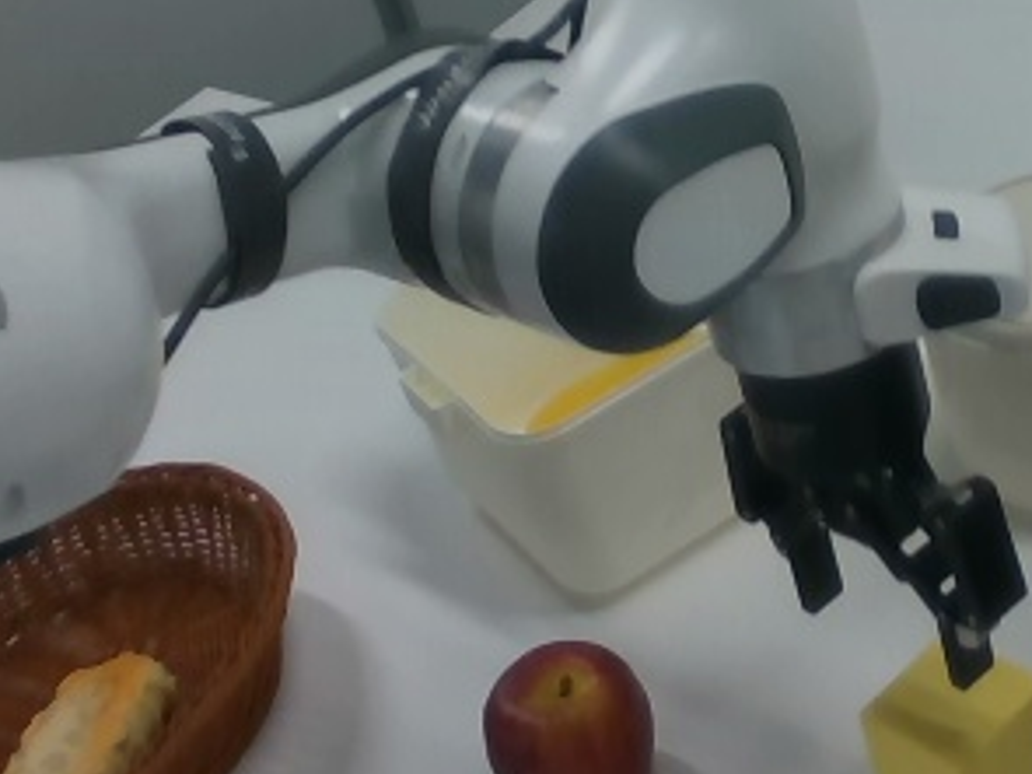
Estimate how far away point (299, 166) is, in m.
0.761
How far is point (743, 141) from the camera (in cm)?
73.1
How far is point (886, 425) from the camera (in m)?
0.844
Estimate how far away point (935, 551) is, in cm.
87.6
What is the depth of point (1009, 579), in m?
0.860
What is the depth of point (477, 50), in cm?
79.0
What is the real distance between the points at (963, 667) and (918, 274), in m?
0.189
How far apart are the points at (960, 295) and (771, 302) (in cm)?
7.3
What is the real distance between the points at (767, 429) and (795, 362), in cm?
4.7
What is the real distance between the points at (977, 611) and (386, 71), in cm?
31.7
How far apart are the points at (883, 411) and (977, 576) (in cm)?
7.6
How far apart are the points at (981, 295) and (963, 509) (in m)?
0.090
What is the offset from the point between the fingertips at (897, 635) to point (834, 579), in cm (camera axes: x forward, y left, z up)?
3.2, 2.6, 1.9
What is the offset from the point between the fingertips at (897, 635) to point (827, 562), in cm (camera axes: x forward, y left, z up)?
2.6, 3.0, 2.8
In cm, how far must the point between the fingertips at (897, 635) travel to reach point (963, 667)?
5.1
